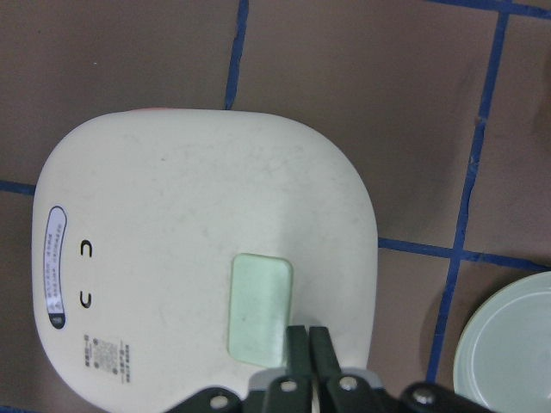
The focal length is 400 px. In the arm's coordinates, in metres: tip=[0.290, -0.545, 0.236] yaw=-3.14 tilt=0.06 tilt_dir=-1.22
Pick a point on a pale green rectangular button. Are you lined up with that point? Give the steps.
Pale green rectangular button: at (260, 308)
Where the gripper would land: (304, 324)
Error right in the image ≈ -0.021 m
Error up in the image ≈ 0.008 m
Image right, in the arm's axes = (cos(yaw), sin(yaw)) = (cos(-3.14), sin(-3.14)) = (-1.000, -0.002)
Image up, in the arm's axes = (-sin(yaw), cos(yaw)) = (0.002, -1.000)
Move = error right × image right + error up × image up = -0.021 × (-1.000, -0.002) + 0.008 × (0.002, -1.000) = (0.021, -0.008) m
Target = tip + move = (0.290, -0.545) + (0.021, -0.008) = (0.311, -0.553) m
Distance to move = √(0.021² + (-0.008)²) = 0.022 m
Lined up (within 0.02 m)? 0.022 ≥ 0.02, so no
